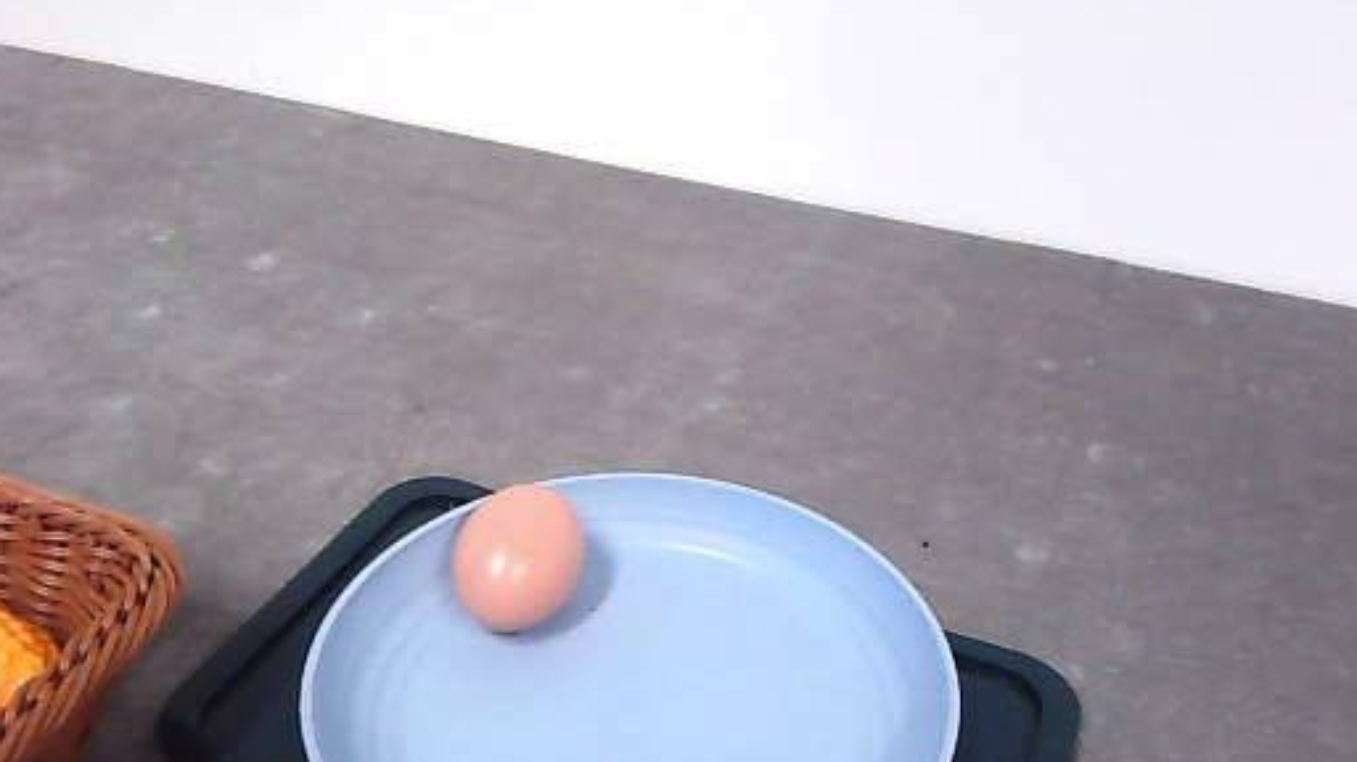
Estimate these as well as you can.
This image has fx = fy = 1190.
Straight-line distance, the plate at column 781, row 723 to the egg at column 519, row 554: 4.0in.
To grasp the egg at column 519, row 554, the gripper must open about 2.0in.
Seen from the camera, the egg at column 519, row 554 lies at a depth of 15.5in.
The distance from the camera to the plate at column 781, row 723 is 15.1in.
